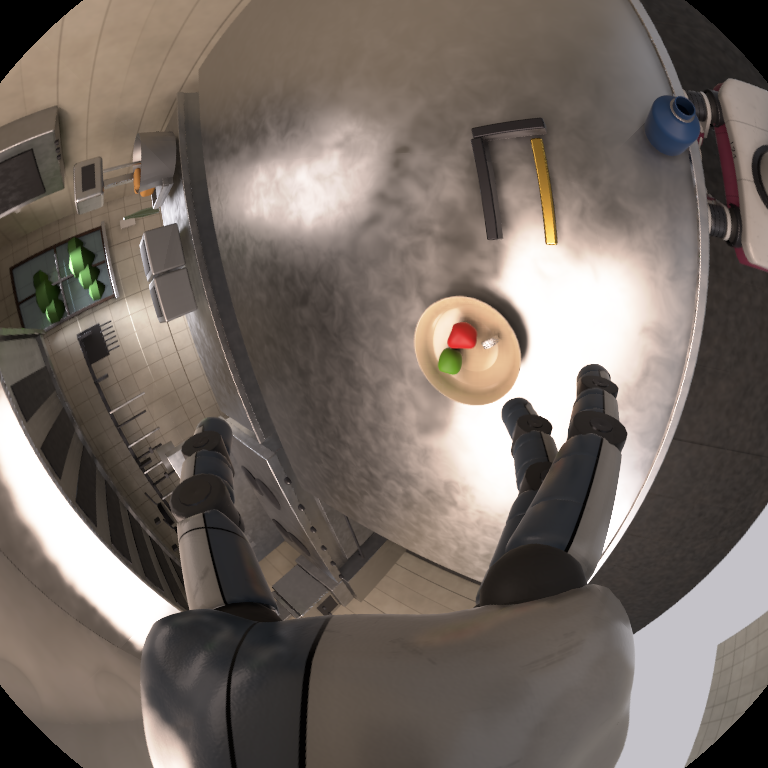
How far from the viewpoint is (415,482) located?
35.21 inches

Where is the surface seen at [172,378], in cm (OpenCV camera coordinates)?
(-240.7, -6.3, 275.0)

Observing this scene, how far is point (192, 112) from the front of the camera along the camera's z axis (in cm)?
83.1

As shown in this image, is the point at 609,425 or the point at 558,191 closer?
the point at 609,425

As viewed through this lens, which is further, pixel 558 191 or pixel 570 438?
pixel 558 191

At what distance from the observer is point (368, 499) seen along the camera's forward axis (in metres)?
1.15

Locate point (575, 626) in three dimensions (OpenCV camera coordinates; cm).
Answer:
(2.2, 2.8, 2.1)

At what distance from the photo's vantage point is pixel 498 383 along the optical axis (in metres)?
0.55

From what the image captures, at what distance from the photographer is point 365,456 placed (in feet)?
3.30

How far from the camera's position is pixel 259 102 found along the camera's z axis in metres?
0.56

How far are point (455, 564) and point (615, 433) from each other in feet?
3.90

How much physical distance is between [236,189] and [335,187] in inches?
20.73

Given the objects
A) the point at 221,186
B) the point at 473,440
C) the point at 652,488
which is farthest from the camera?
the point at 652,488

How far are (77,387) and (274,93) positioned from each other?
3238 millimetres

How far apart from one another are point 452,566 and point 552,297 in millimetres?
1065

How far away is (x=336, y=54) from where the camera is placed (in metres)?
0.37

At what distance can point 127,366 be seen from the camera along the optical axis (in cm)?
229.6

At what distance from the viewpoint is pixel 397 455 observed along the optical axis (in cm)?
88.7

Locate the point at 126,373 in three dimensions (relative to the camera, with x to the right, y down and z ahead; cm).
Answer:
(-275.2, -11.2, 229.5)

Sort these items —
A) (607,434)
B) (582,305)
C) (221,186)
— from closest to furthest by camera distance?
1. (607,434)
2. (582,305)
3. (221,186)

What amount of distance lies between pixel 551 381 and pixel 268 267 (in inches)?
34.75

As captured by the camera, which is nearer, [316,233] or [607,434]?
[607,434]

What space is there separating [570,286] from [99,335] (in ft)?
10.80
